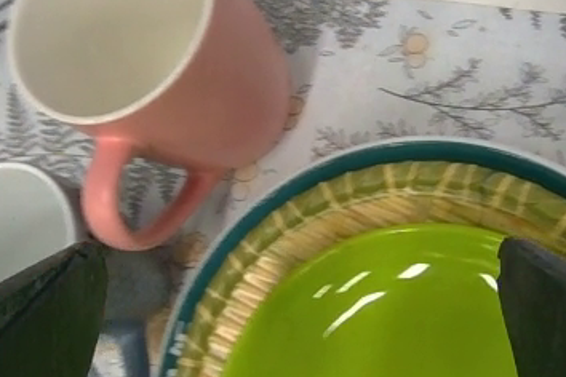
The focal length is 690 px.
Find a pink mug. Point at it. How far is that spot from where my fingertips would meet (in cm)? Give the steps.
Where the fingertips would meet: at (300, 257), depth ≈ 14.9 cm
Pink mug: at (144, 48), depth ≈ 29.4 cm
Forward = object depth - fingertip depth = 29.4 - 14.9 = 14.5 cm
Right of the fingertips ≈ -6.7 cm
Down from the fingertips ≈ -7.1 cm
Straight-line distance = √(forward² + right² + down²) = √(14.5² + (-6.7)² + (-7.1)²) = 17.5 cm
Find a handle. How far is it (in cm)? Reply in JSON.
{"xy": [115, 149], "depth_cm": 23.4}
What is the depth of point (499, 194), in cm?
23.6
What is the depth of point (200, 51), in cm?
22.1
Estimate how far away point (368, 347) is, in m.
0.24
